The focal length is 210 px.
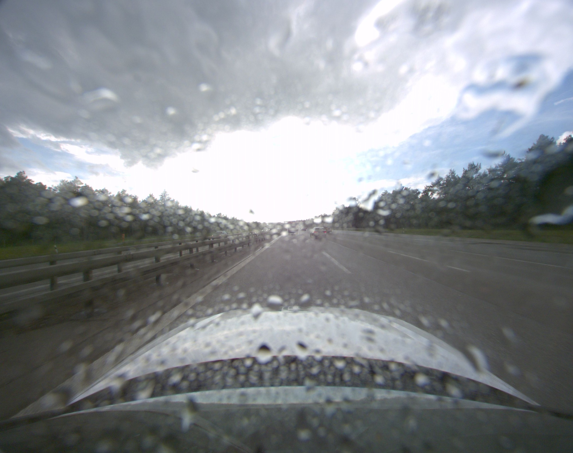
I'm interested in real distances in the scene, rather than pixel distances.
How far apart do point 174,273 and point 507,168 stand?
47.9 m

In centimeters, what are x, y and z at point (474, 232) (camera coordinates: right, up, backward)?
(2601, -99, -3028)

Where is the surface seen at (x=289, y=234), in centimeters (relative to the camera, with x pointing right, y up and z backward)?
(-15, -173, -4201)

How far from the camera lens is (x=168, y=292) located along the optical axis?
17.4 ft

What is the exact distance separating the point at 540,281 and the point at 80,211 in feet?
223

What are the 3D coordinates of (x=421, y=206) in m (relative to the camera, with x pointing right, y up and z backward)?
(34.46, 4.88, -56.53)

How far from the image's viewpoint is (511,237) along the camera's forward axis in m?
20.7

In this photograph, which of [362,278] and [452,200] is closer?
[362,278]

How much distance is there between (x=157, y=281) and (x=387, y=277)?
22.3ft

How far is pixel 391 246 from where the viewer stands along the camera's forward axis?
15.1m

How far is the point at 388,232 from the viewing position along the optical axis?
45.4 meters

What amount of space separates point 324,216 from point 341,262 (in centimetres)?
3959

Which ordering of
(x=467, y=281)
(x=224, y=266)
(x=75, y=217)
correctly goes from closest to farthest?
(x=467, y=281)
(x=224, y=266)
(x=75, y=217)

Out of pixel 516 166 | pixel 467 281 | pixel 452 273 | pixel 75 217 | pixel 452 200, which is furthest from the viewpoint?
pixel 75 217

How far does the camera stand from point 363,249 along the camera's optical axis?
13743mm

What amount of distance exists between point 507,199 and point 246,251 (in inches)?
1552

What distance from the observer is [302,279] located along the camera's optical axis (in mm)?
6248

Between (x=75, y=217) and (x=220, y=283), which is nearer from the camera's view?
(x=220, y=283)

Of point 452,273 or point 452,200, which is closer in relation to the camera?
point 452,273

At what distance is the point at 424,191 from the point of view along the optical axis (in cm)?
5679

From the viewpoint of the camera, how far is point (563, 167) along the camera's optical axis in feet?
85.0

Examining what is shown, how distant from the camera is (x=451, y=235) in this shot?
28.1 metres

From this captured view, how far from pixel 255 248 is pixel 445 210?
4566cm
